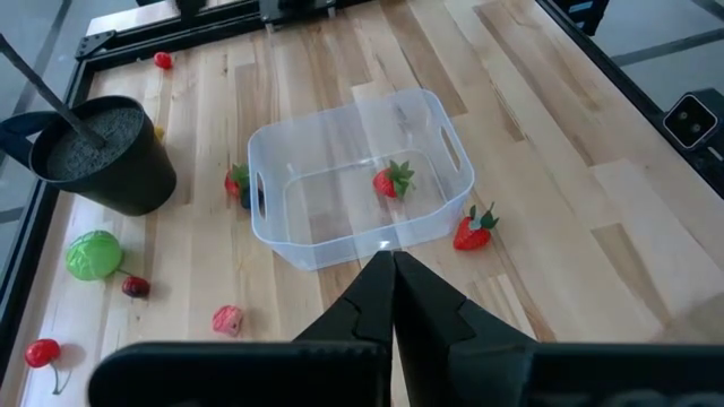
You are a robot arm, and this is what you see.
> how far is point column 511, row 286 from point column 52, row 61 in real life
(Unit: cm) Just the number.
301.0
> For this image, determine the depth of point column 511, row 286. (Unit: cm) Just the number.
33.1
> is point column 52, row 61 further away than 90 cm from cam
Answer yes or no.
Yes
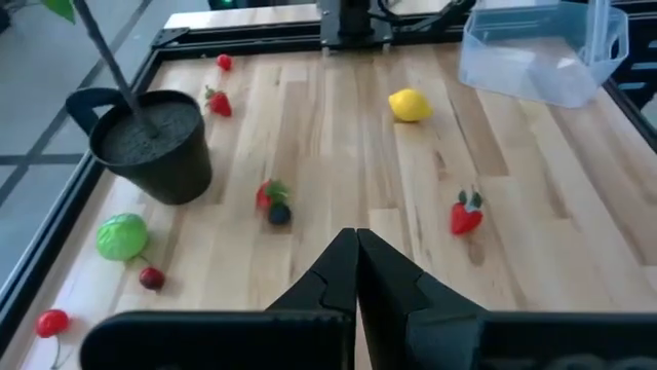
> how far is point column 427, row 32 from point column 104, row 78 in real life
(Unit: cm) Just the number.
232.8
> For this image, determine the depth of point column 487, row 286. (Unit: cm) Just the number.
32.0
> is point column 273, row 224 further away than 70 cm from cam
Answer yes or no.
No
